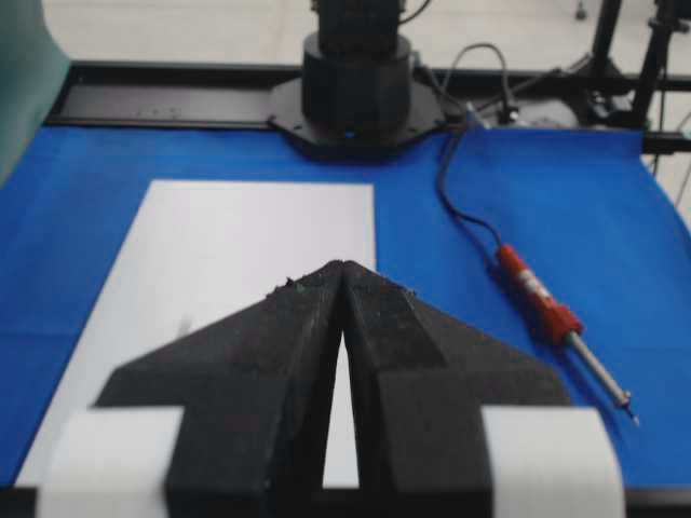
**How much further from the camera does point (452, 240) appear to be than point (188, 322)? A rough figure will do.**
0.10 metres

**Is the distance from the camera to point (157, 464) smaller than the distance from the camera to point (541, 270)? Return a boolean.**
true

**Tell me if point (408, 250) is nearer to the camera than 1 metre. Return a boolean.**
true

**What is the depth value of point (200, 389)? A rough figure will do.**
0.07 metres

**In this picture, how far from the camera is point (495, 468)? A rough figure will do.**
0.06 metres

